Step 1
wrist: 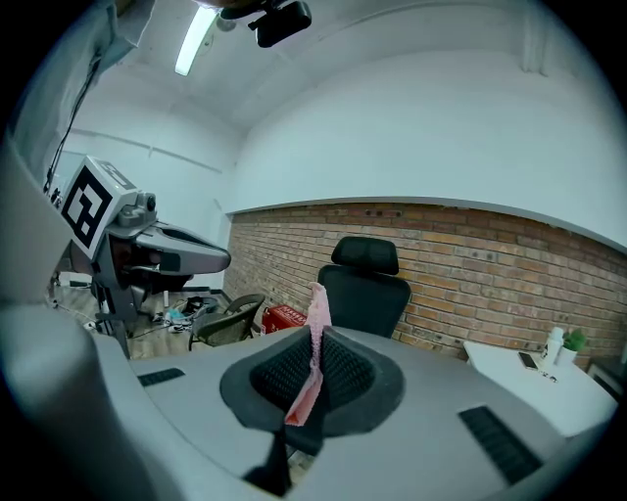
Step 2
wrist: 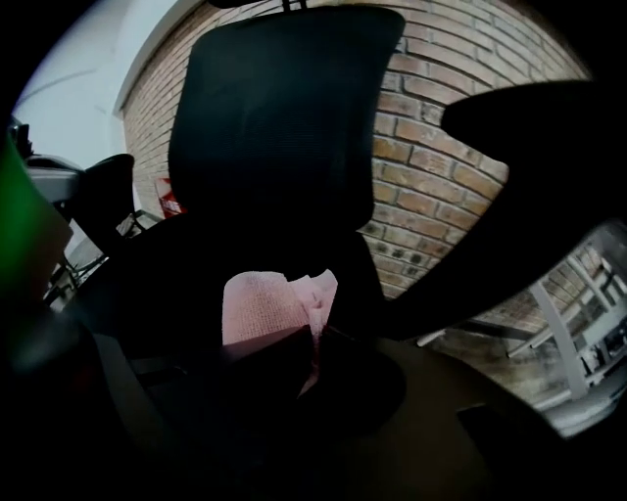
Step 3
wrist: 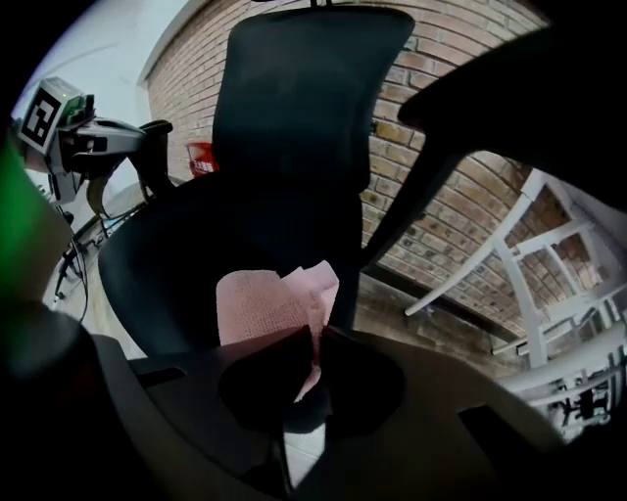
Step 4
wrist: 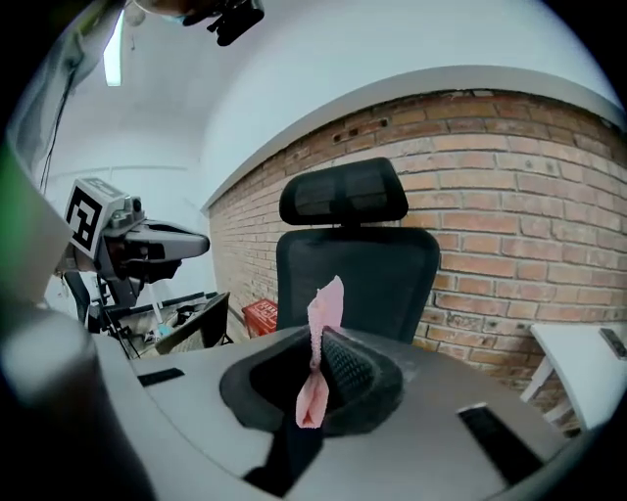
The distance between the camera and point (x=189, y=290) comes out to one hundred eighty-nine centimetres.
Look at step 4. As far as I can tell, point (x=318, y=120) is fifty centimetres from the camera.
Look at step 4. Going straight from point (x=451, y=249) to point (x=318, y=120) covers sixty-eight centimetres.
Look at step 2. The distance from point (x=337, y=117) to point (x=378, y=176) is twenty-two centimetres.
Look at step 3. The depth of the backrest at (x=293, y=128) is thirty centimetres.
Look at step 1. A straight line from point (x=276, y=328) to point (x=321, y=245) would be seventy-seven centimetres long.
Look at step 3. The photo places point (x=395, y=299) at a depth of sixty-six centimetres.
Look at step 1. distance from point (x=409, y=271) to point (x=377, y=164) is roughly sixty-nine centimetres
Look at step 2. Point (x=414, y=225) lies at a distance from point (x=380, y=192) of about fourteen centimetres.
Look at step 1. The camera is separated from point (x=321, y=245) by one hundred twenty centimetres.
